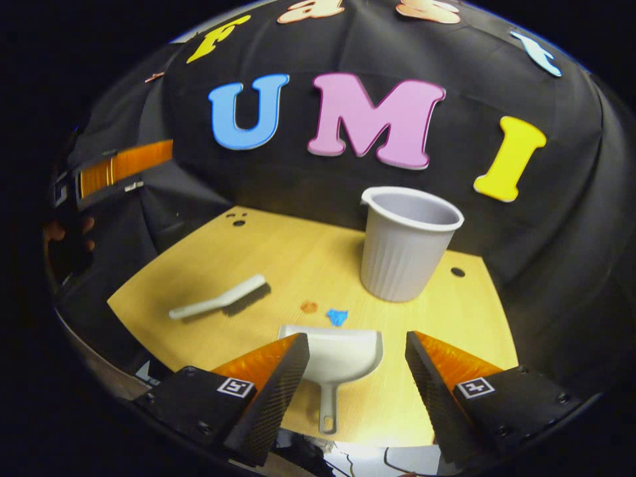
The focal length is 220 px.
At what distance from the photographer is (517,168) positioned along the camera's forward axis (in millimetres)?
289

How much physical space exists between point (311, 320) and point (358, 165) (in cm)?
38.9

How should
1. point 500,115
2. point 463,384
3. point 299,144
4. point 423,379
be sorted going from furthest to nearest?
point 299,144 > point 500,115 > point 423,379 > point 463,384

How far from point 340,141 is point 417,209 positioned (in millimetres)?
243

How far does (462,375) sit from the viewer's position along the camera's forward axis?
2.41 inches

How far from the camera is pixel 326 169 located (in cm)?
50.0

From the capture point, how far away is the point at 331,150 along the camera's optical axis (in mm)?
458

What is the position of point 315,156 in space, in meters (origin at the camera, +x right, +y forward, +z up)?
(-0.014, 0.484, 0.227)

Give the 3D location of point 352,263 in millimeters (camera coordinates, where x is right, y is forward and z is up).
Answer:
(80, 493, -67)

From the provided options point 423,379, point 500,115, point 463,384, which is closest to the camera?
point 463,384

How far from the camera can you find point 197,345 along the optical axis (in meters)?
0.281

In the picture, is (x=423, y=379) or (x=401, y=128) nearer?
(x=423, y=379)

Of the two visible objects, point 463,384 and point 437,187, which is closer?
point 463,384

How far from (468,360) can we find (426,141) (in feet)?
1.469

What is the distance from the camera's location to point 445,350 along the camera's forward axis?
90 millimetres

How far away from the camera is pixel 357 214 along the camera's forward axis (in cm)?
56.3

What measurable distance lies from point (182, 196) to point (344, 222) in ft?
1.831

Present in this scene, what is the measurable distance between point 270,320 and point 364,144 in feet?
1.458

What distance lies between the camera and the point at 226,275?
0.438m

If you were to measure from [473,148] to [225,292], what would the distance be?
24.63 inches

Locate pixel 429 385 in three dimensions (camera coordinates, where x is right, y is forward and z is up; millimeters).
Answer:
(49, 68, -81)

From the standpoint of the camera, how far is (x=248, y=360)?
0.318 ft

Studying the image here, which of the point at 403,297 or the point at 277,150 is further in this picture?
the point at 277,150
